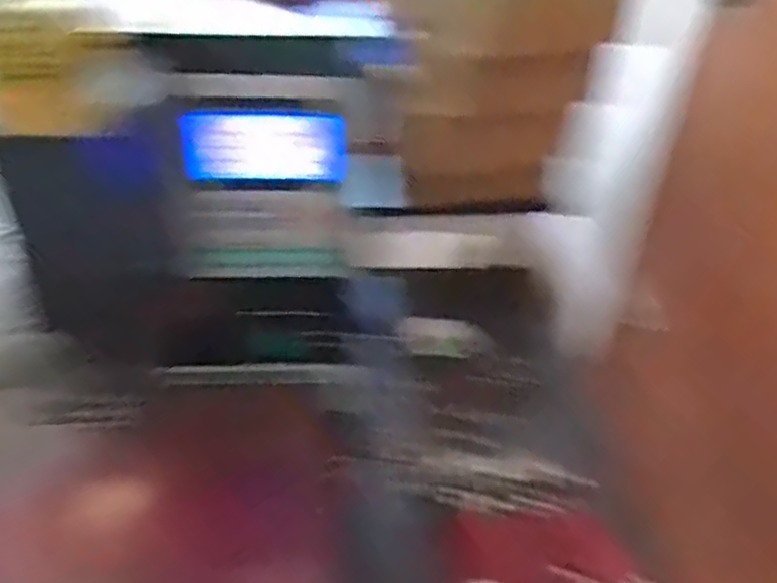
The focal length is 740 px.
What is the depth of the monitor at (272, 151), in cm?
49.2
